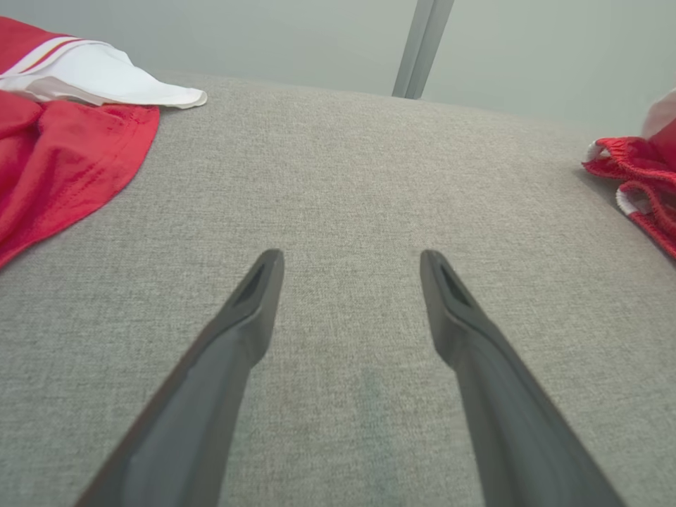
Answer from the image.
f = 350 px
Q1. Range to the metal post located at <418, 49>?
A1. The metal post located at <418, 49> sits about 644 mm away.

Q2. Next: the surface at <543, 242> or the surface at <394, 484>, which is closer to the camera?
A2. It looks like the surface at <394, 484> is nearer.

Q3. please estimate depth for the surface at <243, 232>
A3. The surface at <243, 232> sits about 178 mm away.

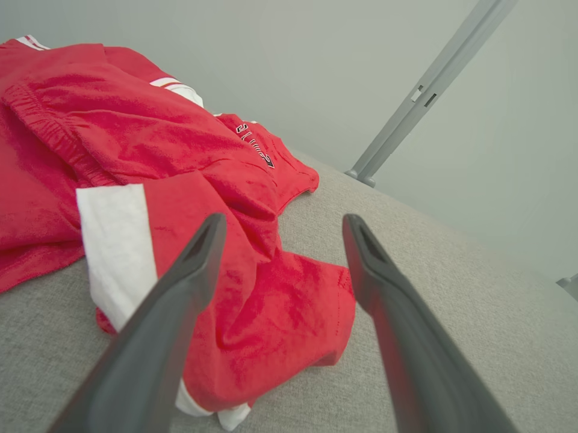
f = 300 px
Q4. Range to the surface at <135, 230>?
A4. The surface at <135, 230> sits about 135 mm away.

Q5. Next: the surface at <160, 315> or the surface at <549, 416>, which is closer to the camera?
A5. It looks like the surface at <160, 315> is nearer.

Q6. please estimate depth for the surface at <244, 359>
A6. The surface at <244, 359> sits about 149 mm away.

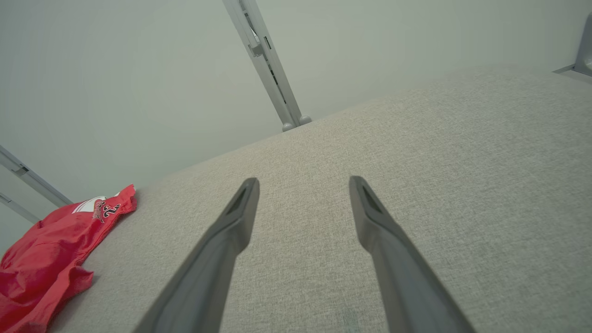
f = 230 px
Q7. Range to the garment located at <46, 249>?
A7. The garment located at <46, 249> sits about 320 mm away.

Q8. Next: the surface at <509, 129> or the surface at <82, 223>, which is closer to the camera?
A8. It looks like the surface at <509, 129> is nearer.

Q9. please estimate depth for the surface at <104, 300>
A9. The surface at <104, 300> sits about 266 mm away.

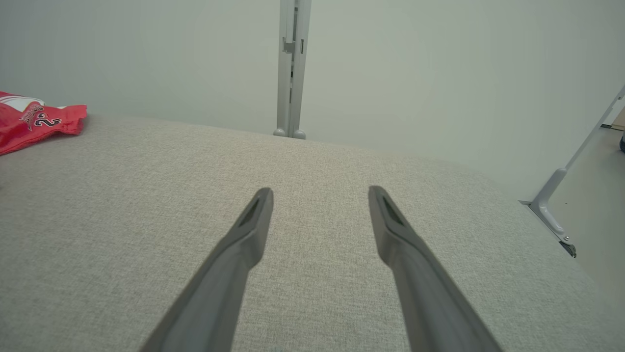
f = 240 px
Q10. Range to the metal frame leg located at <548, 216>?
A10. The metal frame leg located at <548, 216> sits about 864 mm away.

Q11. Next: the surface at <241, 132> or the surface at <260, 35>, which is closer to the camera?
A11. It looks like the surface at <241, 132> is nearer.

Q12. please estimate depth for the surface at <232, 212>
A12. The surface at <232, 212> sits about 255 mm away.

